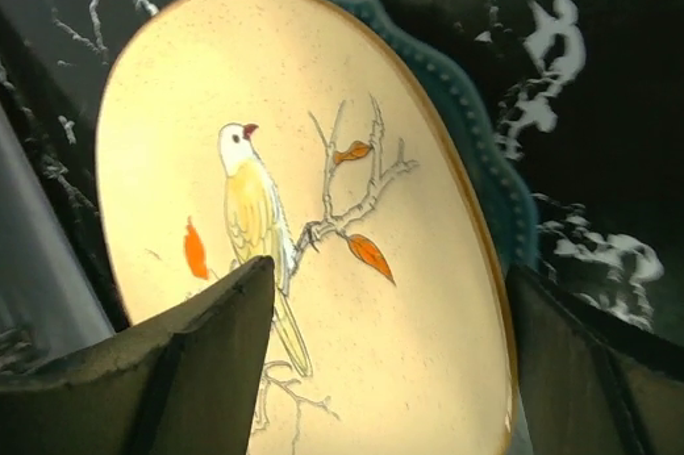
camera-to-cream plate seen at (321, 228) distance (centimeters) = 17.5
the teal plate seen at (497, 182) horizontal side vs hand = right
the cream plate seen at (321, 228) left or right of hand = left
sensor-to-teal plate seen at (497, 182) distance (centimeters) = 15.1
